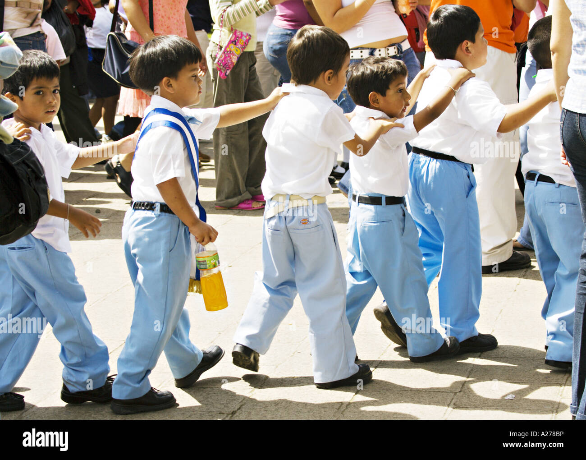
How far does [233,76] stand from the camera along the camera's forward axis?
6355mm

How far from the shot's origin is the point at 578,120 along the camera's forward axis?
2.76m

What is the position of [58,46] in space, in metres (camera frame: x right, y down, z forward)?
(-2.17, -1.70, 6.98)

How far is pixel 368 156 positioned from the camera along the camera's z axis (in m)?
3.66

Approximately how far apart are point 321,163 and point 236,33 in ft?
10.1

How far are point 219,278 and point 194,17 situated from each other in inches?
200

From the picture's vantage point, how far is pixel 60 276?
132 inches

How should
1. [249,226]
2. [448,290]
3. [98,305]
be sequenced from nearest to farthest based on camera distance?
[448,290]
[98,305]
[249,226]

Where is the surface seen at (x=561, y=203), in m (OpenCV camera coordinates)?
(1.27, -0.13, 3.57)

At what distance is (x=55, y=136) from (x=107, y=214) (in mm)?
3182

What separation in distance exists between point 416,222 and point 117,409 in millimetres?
1847

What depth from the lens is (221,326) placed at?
4.27 metres

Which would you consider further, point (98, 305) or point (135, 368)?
point (98, 305)

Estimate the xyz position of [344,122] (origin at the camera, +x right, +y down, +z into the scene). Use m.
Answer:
(0.23, -0.48, 3.35)

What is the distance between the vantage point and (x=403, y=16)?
6762 mm

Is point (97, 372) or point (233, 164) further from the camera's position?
point (233, 164)

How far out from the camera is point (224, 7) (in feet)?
19.9

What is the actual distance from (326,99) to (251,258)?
2.23 meters

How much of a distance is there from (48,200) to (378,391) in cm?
168

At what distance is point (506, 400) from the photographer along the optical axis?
10.7ft

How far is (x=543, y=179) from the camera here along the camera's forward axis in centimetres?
366

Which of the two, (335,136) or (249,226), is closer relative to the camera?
(335,136)
